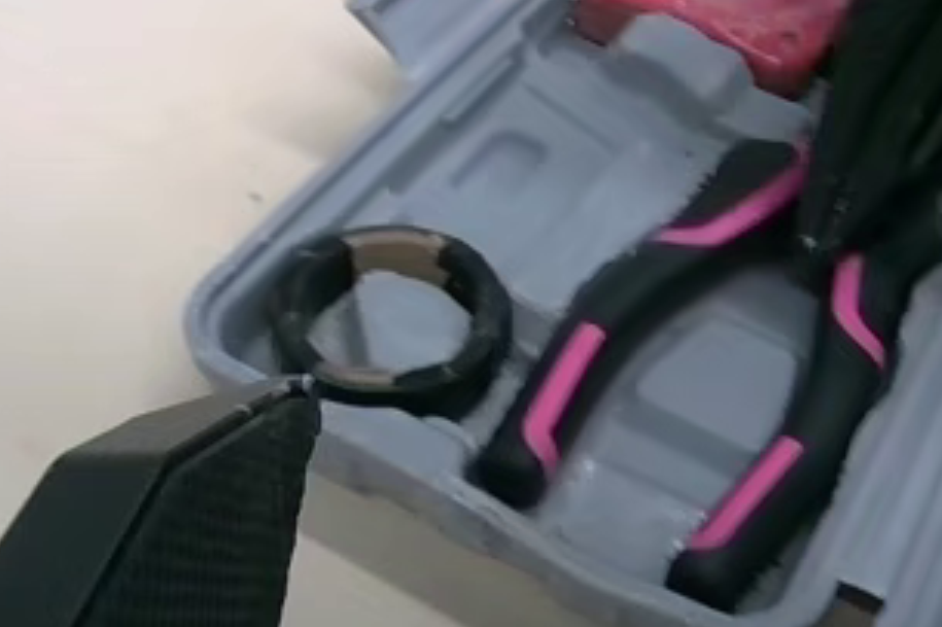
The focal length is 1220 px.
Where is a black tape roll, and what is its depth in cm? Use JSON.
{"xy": [446, 387], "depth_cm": 20.8}
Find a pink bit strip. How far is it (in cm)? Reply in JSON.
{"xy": [782, 452], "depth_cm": 20.1}
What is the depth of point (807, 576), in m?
0.187
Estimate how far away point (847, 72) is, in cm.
23.0
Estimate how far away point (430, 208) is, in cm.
24.1
